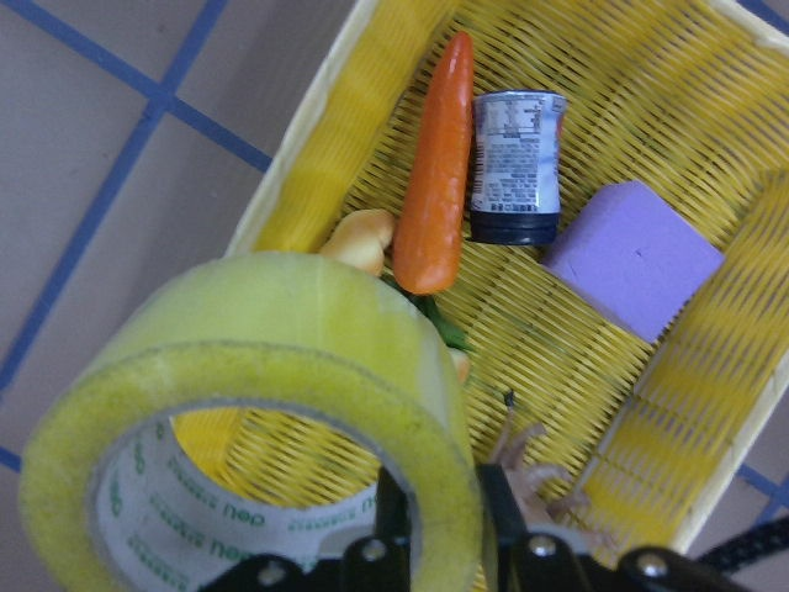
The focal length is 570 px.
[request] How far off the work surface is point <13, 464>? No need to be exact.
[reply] 0 cm.
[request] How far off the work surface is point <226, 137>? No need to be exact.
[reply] 0 cm.
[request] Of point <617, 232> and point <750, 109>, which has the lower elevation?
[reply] Point <750, 109>.
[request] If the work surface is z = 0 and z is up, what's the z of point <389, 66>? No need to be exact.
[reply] 3 cm.
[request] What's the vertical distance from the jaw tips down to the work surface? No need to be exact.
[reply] 20 cm.
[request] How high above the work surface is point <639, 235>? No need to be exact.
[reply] 6 cm.
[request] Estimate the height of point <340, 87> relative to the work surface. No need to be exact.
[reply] 6 cm.
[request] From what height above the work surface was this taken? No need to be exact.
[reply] 34 cm.
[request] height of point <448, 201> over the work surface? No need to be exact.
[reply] 4 cm.
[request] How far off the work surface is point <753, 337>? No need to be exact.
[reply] 5 cm.
